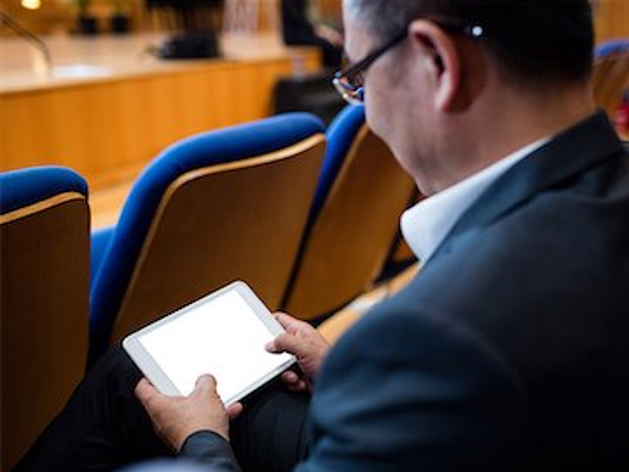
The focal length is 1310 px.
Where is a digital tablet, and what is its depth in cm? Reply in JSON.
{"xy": [212, 345], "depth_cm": 145.9}
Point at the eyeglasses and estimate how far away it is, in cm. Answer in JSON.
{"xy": [357, 70], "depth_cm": 125.2}
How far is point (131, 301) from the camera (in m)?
1.726
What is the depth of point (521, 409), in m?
1.042
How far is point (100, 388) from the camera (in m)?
1.507
